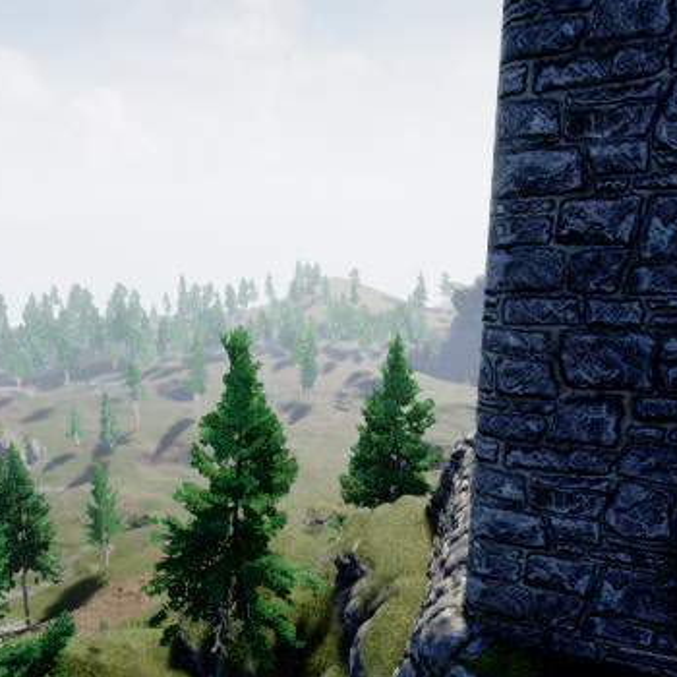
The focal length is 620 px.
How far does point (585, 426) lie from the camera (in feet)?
29.6

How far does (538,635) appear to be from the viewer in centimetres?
966

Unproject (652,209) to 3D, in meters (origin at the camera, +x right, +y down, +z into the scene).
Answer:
(3.67, -1.47, 8.43)

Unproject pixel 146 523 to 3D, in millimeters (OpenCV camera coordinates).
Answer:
(-21948, 21147, 66002)

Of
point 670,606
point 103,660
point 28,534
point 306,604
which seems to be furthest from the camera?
point 28,534

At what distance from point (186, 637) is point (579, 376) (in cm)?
1815

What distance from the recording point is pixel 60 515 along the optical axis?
71316 millimetres

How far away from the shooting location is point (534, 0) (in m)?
8.41

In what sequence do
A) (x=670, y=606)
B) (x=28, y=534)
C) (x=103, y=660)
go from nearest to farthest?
(x=670, y=606) < (x=103, y=660) < (x=28, y=534)

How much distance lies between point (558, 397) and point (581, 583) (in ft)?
9.17

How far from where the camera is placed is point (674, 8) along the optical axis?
26.5ft

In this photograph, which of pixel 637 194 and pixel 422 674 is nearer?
pixel 637 194

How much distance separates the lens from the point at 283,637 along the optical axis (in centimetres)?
1632

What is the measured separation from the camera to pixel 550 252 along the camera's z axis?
28.8ft

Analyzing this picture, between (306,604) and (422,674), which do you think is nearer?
(422,674)

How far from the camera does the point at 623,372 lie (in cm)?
879

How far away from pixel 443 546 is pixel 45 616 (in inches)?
1646

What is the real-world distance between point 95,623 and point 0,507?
34.1 feet

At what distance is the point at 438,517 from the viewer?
19.4 m

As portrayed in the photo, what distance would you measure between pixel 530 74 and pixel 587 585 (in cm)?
696

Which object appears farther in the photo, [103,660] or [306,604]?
[103,660]

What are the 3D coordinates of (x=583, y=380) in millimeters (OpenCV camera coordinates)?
(3164, 626, 8929)

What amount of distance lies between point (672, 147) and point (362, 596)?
41.5 feet
